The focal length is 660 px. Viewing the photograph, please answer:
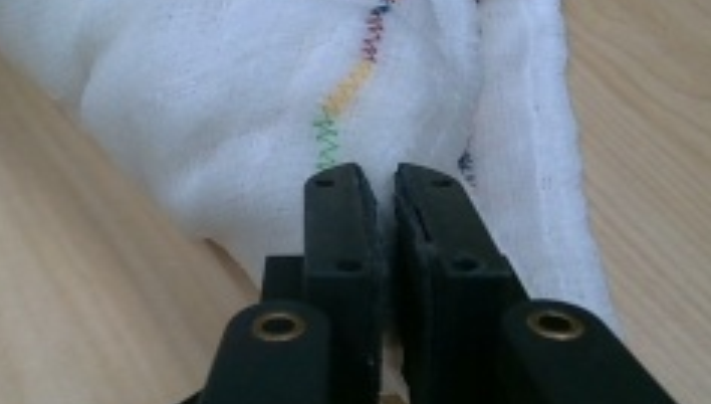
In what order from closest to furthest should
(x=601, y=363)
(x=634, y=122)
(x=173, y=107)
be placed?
(x=601, y=363), (x=173, y=107), (x=634, y=122)

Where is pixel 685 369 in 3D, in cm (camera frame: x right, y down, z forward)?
(7.6, 3.8, 15.6)

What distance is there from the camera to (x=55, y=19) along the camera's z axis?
0.12 meters

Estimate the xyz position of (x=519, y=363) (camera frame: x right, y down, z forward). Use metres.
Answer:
(0.016, 0.016, 0.065)

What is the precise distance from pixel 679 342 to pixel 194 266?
0.381ft

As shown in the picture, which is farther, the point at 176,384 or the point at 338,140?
the point at 176,384

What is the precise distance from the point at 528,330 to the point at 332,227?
0.090ft

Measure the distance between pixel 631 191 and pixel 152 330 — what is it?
12.7 centimetres

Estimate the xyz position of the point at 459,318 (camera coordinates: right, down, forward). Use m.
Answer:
(0.012, 0.013, 0.076)

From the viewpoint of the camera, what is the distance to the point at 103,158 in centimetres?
16.9

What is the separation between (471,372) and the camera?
7.7cm

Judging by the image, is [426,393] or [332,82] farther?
[332,82]

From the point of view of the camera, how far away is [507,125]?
174 mm

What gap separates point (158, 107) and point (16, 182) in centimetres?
8.1

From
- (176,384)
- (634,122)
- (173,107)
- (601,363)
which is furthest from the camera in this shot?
(634,122)

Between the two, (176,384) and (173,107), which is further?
(176,384)

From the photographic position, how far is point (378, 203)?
0.343 feet

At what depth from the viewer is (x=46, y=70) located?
12.3cm

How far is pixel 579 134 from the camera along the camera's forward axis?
0.607ft

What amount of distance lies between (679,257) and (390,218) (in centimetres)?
10.2

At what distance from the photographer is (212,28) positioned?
0.350 feet

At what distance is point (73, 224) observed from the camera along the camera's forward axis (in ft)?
0.52

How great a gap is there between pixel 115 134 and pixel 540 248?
0.10 m
